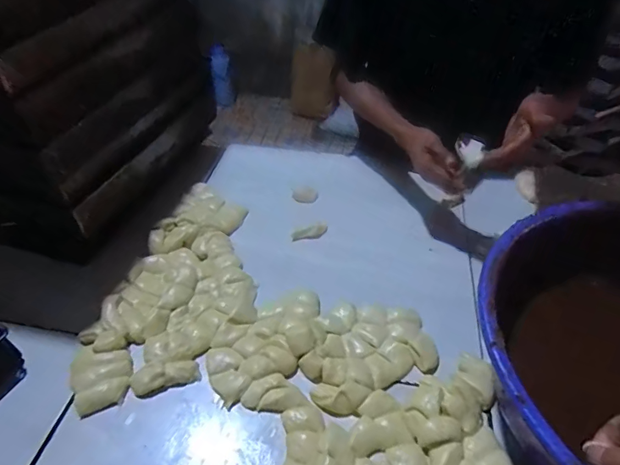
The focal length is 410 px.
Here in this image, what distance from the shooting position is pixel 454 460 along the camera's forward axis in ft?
1.478

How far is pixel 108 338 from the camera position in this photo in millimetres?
541

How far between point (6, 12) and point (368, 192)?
23.57 inches

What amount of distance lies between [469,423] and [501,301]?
5.90 inches

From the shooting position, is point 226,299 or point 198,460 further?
point 226,299

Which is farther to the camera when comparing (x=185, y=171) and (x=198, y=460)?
(x=185, y=171)

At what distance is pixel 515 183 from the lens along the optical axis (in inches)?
31.95

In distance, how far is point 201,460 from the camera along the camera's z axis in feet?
1.536

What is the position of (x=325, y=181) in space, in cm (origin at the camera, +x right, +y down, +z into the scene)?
(3.1, -9.9, 80.8)

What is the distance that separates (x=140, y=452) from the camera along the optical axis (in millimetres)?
470

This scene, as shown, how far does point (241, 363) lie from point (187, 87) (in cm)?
52.6

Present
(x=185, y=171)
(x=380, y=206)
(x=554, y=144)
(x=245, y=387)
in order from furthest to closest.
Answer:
(x=554, y=144) → (x=185, y=171) → (x=380, y=206) → (x=245, y=387)

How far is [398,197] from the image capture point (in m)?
0.771

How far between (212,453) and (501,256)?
0.403 metres

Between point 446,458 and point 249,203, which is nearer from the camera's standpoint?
point 446,458

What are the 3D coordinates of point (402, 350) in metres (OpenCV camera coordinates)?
(0.122, 0.157, 0.548)

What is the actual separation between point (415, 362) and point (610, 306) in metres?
0.355

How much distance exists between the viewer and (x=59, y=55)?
0.526 metres

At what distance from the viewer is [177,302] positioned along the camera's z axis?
0.598 meters

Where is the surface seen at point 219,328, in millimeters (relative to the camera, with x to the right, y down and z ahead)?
(-124, 132, 569)

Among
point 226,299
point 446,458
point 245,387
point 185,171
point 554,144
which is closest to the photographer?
point 446,458

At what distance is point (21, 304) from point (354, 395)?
0.529 metres

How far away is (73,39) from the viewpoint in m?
0.545
